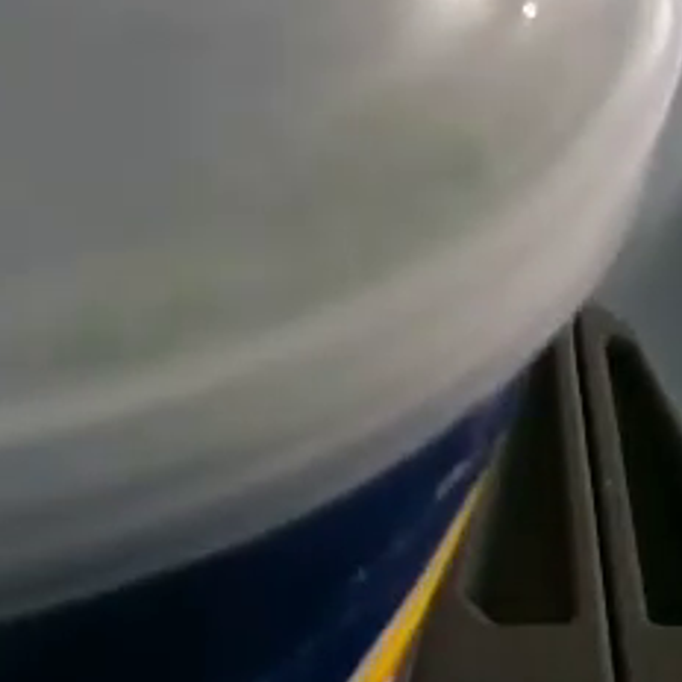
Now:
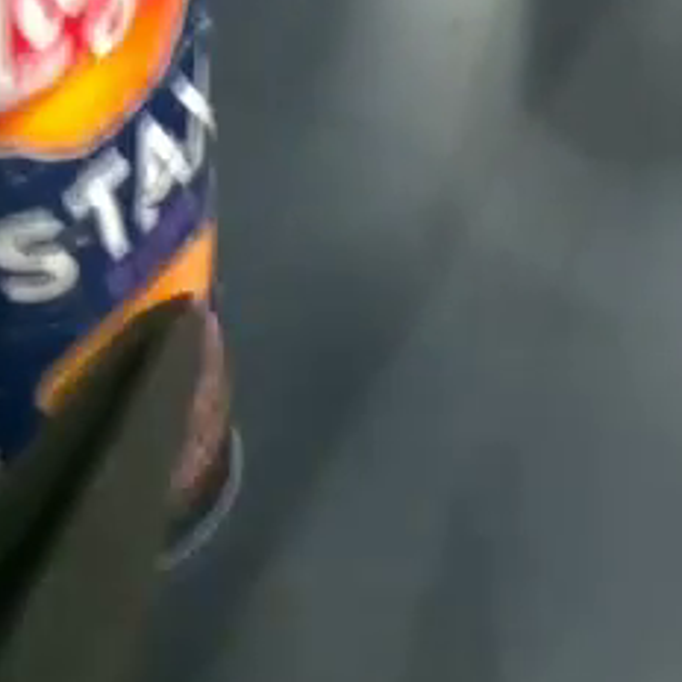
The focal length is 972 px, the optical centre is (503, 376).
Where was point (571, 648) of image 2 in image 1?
out of view
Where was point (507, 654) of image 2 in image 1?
out of view
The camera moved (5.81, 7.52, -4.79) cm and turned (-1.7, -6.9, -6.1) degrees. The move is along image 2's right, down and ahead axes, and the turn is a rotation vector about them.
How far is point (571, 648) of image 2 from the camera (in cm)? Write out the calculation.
Same point in image 1: out of view, so can't triangulate
Estimated depth ≈ 24.0 cm
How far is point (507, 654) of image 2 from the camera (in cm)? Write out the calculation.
Same point in image 1: out of view, so can't triangulate
Estimated depth ≈ 23.8 cm
